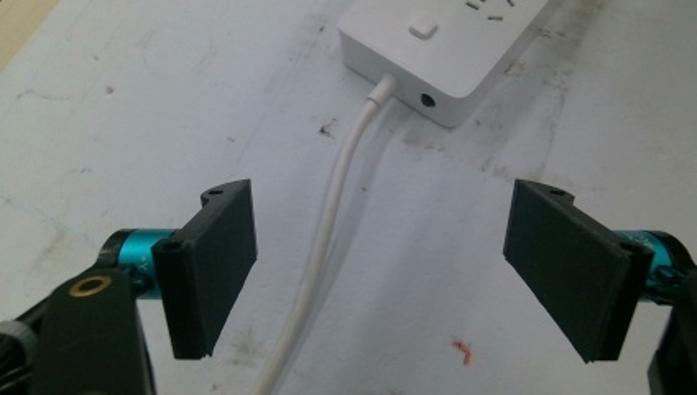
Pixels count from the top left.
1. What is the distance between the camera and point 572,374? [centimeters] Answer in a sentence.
In this image, the depth of point 572,374 is roughly 16 cm.
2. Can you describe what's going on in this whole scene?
A white power strip lies at the top of a scuffed white surface, with its white cable running down towards the bottom of the view. The two black jaws of a gripper, with teal parts behind them, are held open on either side of the cable. There is also a small red mark on the surface.
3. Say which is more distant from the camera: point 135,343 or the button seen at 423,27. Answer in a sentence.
Depth comparison of point 135,343 and the button seen at 423,27: the farther is the button seen at 423,27.
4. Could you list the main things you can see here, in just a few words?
Power strip, white cable, black gripper jaws
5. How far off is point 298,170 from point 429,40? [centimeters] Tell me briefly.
The estimated distance from point 298,170 to point 429,40 is 10 cm.
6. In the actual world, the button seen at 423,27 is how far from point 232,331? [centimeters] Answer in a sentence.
Between the button seen at 423,27 and point 232,331, the distance is 19 cm.
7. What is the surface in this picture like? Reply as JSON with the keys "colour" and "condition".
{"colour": "white", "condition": "scuffed and marked"}
